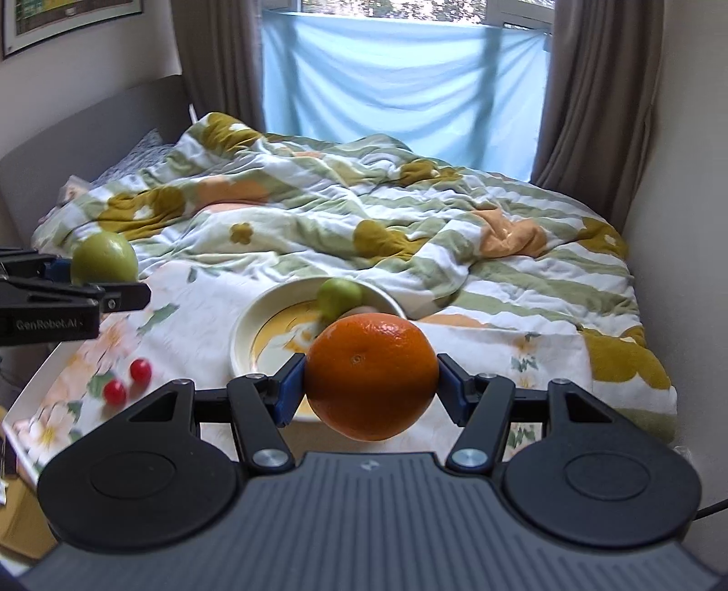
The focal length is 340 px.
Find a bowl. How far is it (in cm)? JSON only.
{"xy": [246, 332], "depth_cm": 36.4}
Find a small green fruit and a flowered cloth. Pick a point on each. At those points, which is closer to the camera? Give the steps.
Small green fruit: pixel (339, 295), depth: about 37.5 cm
Flowered cloth: pixel (182, 291), depth: about 43.9 cm
Comparison: 37.5 < 43.9
Closer to the camera: small green fruit
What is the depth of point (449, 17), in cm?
103.9
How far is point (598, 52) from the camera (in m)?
0.76
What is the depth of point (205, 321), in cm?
40.0
